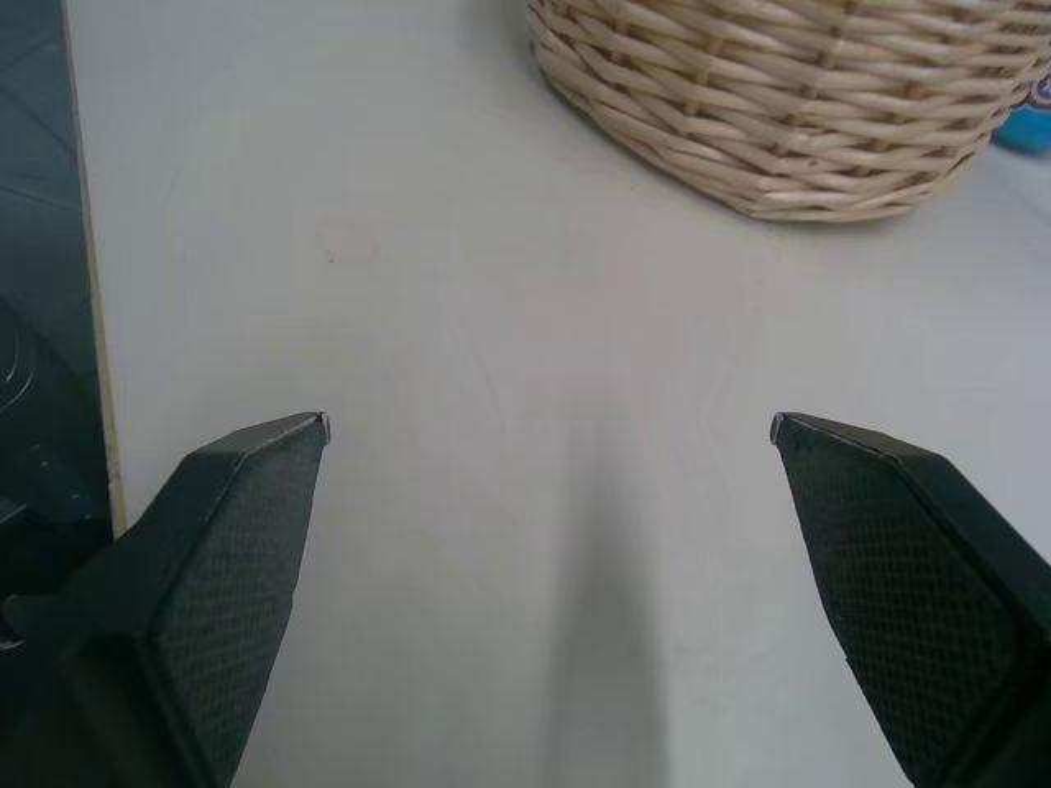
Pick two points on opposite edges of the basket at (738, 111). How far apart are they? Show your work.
Real span ≈ 15.0 cm
Opposite edges: (580, 111), (1010, 111)
Span in pixels = 1010 − 580 = 430 px
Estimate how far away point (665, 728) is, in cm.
11.7
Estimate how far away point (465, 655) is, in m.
0.116
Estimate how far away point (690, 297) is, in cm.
19.5
